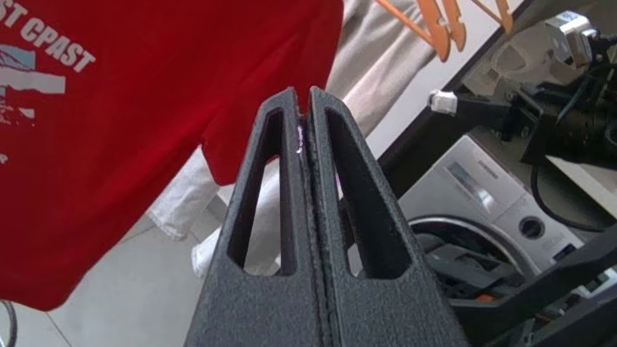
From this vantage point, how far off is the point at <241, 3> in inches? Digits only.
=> 19.6
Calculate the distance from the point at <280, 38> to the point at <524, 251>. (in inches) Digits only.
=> 48.9
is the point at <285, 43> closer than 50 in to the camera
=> Yes
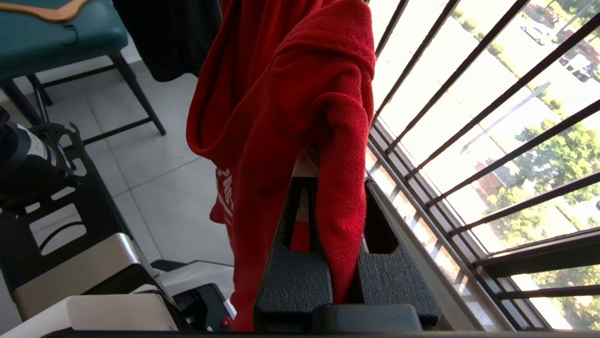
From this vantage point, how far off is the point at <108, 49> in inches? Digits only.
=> 36.0
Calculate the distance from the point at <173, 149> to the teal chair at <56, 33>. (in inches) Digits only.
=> 25.6
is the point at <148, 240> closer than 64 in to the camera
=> Yes
